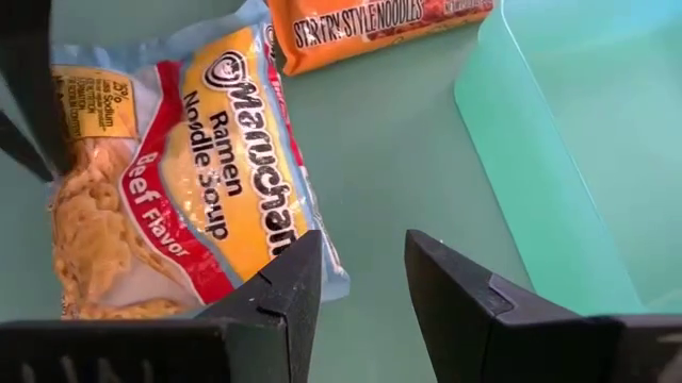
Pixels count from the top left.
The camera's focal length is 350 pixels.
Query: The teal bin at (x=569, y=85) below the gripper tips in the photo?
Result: no
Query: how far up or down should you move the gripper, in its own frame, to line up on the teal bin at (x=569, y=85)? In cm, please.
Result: up by 4.1 centimetres
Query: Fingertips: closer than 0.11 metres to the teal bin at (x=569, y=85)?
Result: no
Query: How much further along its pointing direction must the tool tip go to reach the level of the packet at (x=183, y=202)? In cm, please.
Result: 3.0 centimetres
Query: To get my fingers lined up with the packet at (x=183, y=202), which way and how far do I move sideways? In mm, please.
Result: left by 72 millimetres
